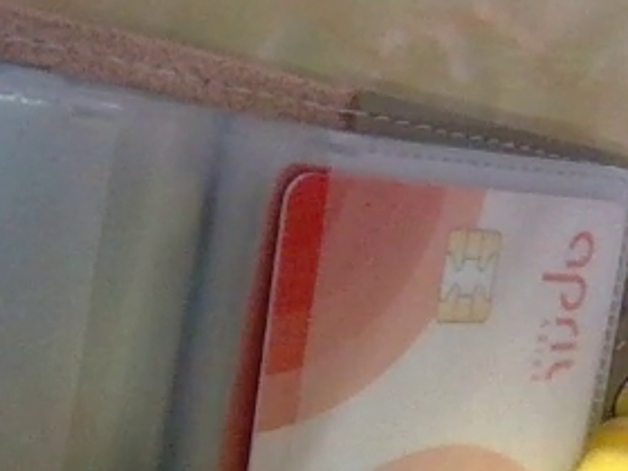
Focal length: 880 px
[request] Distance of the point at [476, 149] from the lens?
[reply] ~4.2 inches
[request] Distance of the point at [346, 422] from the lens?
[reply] ~3.9 inches
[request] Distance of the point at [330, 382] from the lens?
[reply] ~3.8 inches
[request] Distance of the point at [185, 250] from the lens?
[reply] ~3.5 inches
